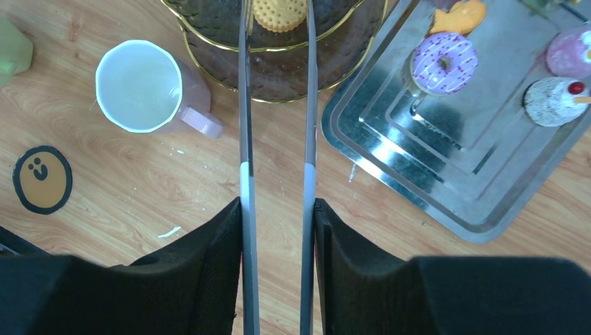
Which side of the image, right or left, is farther from the purple doughnut at (446, 49)?
[1] right [2] left

[2]

Which side of the orange biscuit at (279, 14) would I tap, left or right as seen in the image, to move it farther from the purple doughnut at (446, 49)?
[1] left [2] right

[2]

Facing the lens head-on, would the steel tray at (456, 149) be off to your right or left?
[1] left [2] right

[1]

